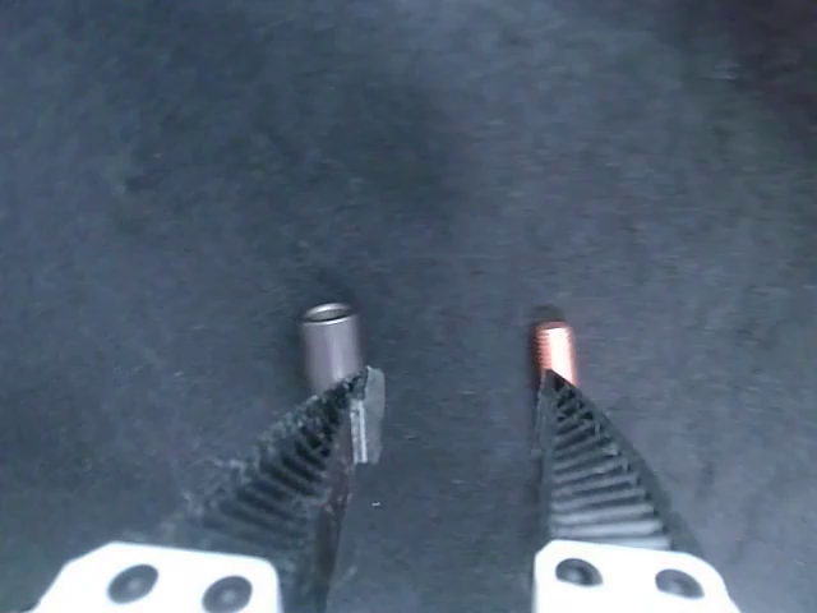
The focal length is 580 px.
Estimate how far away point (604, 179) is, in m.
0.161
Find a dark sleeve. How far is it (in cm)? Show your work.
Position in the image: (328, 341)
Edges: (303, 350), (360, 343)
Apparent size = sqrt((360 - 303)^2 + (350 - 343)^2) = 57 px
Actual size: about 1.8 cm
Depth = focal length * actual size / apparent size = 580 * 1.8 / 57 = 18.3 cm
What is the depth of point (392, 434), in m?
0.195
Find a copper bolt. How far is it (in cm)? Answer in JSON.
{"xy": [553, 353], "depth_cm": 17.4}
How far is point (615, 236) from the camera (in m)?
0.166
